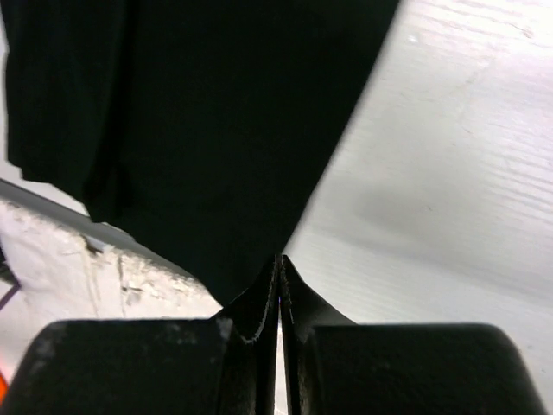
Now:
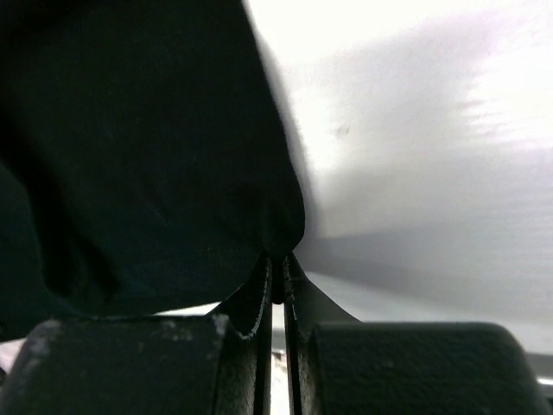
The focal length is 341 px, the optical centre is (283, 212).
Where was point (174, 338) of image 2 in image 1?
on the gripper
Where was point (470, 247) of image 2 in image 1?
[465, 303]
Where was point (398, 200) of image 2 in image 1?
[438, 258]
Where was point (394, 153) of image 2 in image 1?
[451, 231]
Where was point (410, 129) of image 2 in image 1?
[469, 223]
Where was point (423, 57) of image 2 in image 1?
[499, 190]
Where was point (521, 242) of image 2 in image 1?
[497, 311]
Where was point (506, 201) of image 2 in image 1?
[501, 286]
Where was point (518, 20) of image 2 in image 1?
out of view
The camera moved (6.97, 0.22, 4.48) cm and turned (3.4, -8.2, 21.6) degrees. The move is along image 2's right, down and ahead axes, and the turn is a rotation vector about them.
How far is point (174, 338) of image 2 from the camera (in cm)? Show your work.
Match in image 1: it moves with the camera, so can't triangulate
Depth by eye ≈ 3.3 cm
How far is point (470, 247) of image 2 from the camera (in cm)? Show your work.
Match in image 1: (465, 303)
Lens distortion: small
Corrected for the turn = (465, 303) rotated by (-3.4, 8.2, -21.6) degrees = (563, 243)
Disparity in x = 563 - 470 = 93 px
Pixels from centre = 563 - 283 = 280 px
Depth = (focal length × move right - pixels from centre × move ahead) / disparity = (341 × 6.97 - 280 × 4.48) / 93 = (2376.77 - 1254.4) / 93 = 1122.37 / 93 = 12.1 cm
